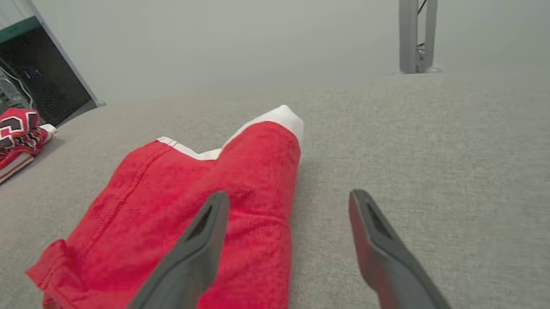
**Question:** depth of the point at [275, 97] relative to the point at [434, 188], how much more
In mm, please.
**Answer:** 201

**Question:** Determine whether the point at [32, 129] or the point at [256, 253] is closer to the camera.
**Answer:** point at [256, 253]

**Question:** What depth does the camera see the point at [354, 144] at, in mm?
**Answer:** 268

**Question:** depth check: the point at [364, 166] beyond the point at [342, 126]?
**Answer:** No

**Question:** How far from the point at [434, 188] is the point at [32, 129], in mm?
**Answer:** 532

